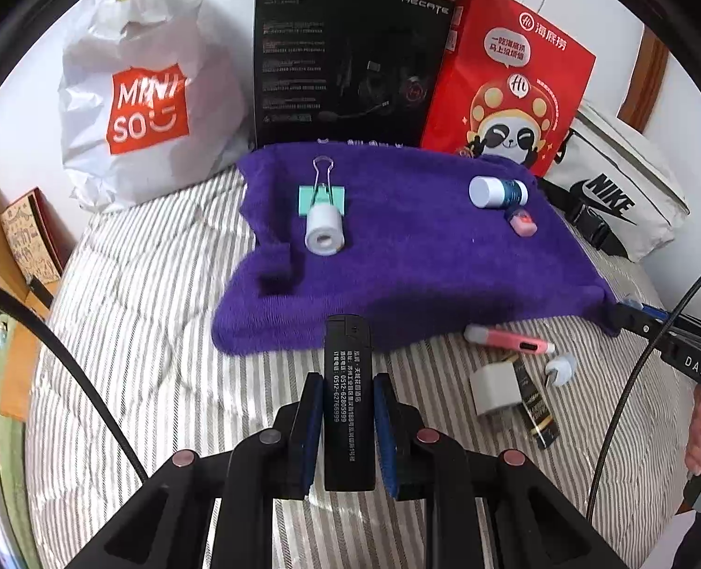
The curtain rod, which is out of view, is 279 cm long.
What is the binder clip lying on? the purple towel
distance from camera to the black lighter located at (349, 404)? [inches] approximately 4.2 in
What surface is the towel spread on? striped, quilted bedding
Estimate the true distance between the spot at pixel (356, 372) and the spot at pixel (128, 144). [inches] approximately 11.0 in
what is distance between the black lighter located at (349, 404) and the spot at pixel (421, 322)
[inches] approximately 3.5 in
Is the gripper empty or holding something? holding something
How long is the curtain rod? 279 cm
